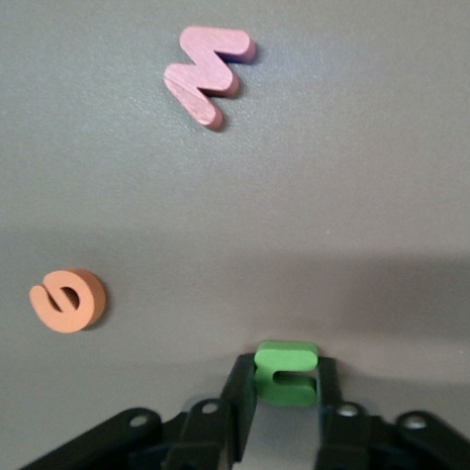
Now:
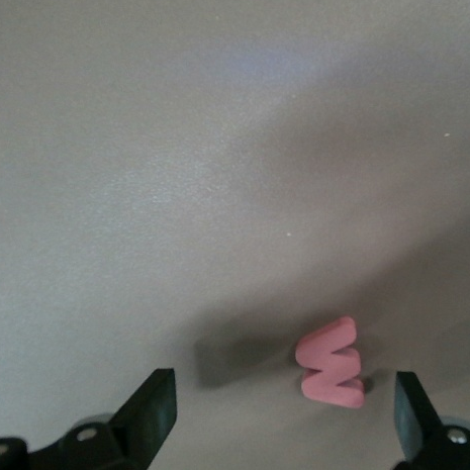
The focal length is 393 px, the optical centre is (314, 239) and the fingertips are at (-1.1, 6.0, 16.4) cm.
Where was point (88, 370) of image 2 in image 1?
out of view
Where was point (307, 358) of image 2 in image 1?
[192, 43]
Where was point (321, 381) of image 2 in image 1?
[187, 75]
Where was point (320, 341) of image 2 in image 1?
[212, 33]
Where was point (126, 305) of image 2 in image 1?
out of view
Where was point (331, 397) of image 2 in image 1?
[184, 97]
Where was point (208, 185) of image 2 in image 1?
out of view
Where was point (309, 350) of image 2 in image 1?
[199, 35]
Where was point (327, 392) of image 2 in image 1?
[185, 90]
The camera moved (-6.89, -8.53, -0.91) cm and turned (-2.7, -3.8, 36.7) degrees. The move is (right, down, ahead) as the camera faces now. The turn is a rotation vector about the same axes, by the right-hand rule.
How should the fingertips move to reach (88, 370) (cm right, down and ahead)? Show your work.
Same point in image 1: out of view, so can't triangulate
Estimated depth ≈ 16.5 cm
Right of the camera = (x - centre x) × depth / focal length = (88 - 314) × 16.5 / 393 = -9.5 cm
Down from the camera = (y - centre y) × depth / focal length = (370 - 239) × 16.5 / 393 = 5.5 cm
From the fingertips = (right, down, depth) - fingertips = (-9.5, 5.5, 16.5) - (-1.1, 6.0, 16.4) = (-8.4, -0.5, 0.1) cm
Would the fingertips close on that exact spot? no
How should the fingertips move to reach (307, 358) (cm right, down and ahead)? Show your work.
Same point in image 1: (192, 43)
Lens distortion: small
Without the rotation = (192, 43) rotated by (2.7, 3.8, -36.7) degrees = (119, 130)
Disparity in y = 130 - 358 = -228 px
Pixels from centre = 130 - 239 = -109 px
Depth = (focal length × move down - pixels from centre × move ahead) / disparity = (393 × (-8.53) - (-109) × (-0.91)) / (-228) = (-3352.29 - 99.19) / (-228) = -3451.48 / (-228) = 15.1 cm
Right of the camera = (x - centre x) × depth / focal length = (307 - 314) × 15.1 / 393 = -0.3 cm
Down from the camera = (y - centre y) × depth / focal length = (358 - 239) × 15.1 / 393 = 4.6 cm
From the fingertips = (right, down, depth) - fingertips = (-0.3, 4.6, 15.1) - (-1.1, 6.0, 16.4) = (0.8, -1.4, -1.3) cm
Would the fingertips close on that exact spot? maybe
